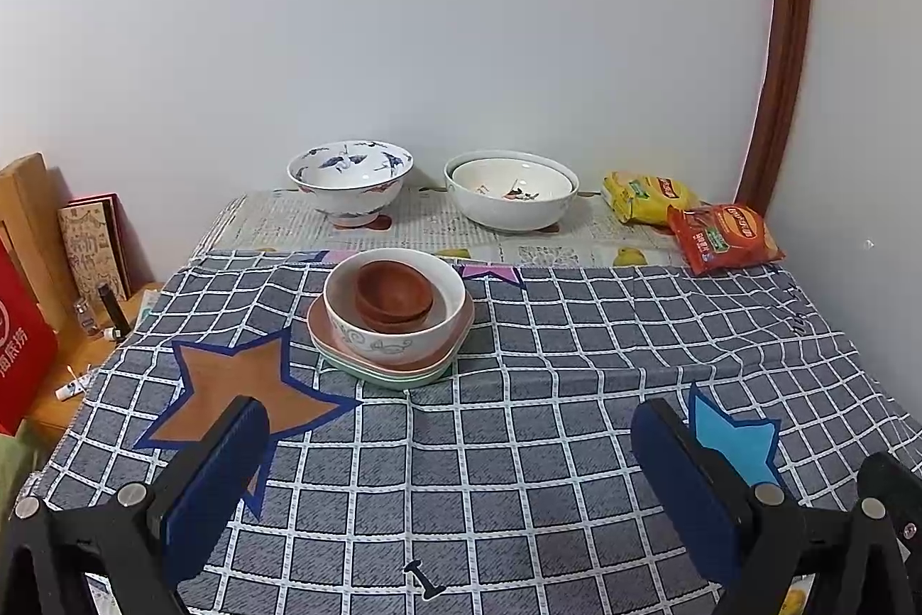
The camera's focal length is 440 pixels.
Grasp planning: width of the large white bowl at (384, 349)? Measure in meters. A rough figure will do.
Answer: 0.12 m.
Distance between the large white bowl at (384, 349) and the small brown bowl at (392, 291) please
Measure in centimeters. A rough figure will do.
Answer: 8 cm.
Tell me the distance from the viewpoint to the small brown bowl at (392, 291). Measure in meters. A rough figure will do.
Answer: 0.41 m.
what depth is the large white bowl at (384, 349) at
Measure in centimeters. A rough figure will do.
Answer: 34 cm.
